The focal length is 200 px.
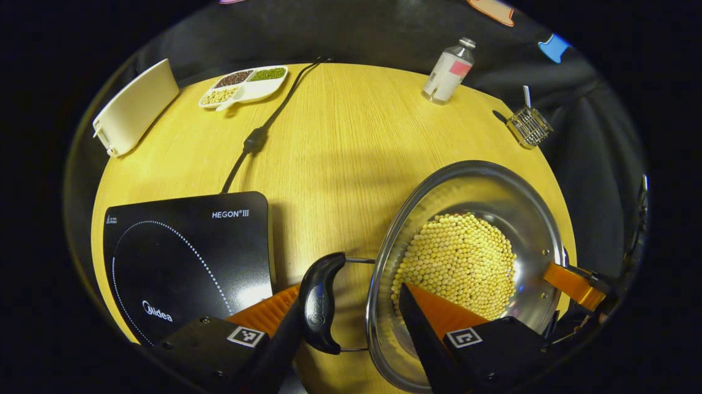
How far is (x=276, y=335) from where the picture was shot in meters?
0.069

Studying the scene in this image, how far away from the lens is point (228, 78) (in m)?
0.286

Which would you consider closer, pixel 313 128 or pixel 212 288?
pixel 212 288

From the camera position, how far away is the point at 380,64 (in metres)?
0.377

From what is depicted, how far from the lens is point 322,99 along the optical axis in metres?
0.289

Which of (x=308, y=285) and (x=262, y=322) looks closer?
(x=262, y=322)

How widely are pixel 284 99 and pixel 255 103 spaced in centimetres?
5.4

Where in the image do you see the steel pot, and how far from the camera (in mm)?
[474, 185], 171 mm

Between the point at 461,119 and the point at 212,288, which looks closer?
the point at 212,288

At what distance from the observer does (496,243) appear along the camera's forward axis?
18.4cm

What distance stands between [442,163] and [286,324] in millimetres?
271

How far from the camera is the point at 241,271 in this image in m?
0.116

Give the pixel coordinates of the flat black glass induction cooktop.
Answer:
[191, 259]

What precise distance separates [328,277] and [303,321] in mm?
38

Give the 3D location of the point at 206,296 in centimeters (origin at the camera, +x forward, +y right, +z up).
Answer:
(10.1, -11.2, -8.4)

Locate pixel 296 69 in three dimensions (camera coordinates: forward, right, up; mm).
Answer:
(337, -122, 324)

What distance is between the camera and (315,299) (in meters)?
0.104

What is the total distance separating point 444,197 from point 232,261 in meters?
0.194

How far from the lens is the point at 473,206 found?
0.190 meters
